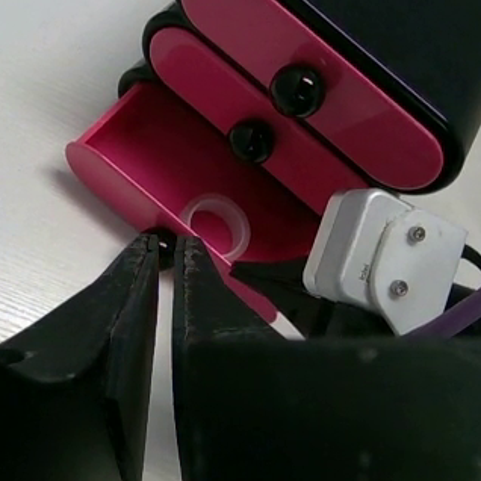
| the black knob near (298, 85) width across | 2.8 cm |
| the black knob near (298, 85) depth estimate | 31.5 cm |
